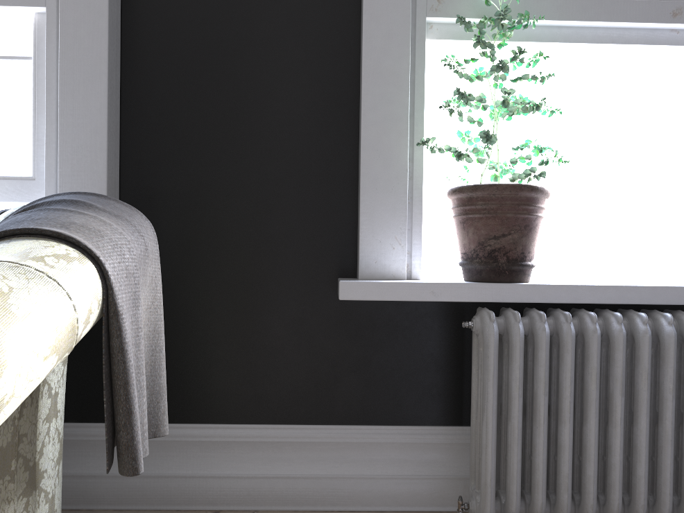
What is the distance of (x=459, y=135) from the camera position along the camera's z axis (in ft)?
7.85

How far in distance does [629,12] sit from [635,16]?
29mm

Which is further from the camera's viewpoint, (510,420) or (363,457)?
(363,457)

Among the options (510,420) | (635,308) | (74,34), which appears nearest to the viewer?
(510,420)

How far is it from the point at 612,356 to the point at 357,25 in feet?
5.11

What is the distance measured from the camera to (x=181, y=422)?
2.42m

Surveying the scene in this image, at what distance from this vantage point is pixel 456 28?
2.38m

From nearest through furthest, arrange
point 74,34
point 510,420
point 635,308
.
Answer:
point 510,420 < point 74,34 < point 635,308

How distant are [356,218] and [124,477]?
4.44ft

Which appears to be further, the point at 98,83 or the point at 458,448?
the point at 458,448

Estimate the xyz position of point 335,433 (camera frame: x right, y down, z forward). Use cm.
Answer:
(-3, 70, 241)

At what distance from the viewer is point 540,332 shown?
207 cm

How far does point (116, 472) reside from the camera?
2.39 m

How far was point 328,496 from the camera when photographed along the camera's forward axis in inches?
93.9

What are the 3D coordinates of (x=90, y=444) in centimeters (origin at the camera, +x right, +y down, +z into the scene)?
(-98, 73, 239)

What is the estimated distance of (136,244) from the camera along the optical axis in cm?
128

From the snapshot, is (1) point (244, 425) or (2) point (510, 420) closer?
(2) point (510, 420)

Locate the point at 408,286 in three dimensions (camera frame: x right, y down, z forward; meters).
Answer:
(0.23, 0.11, 2.14)

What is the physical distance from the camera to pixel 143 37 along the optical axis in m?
2.42

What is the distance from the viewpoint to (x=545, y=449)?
2.06 metres

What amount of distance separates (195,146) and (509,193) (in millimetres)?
1205

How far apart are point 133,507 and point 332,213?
4.54 feet

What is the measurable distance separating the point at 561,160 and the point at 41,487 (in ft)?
6.03
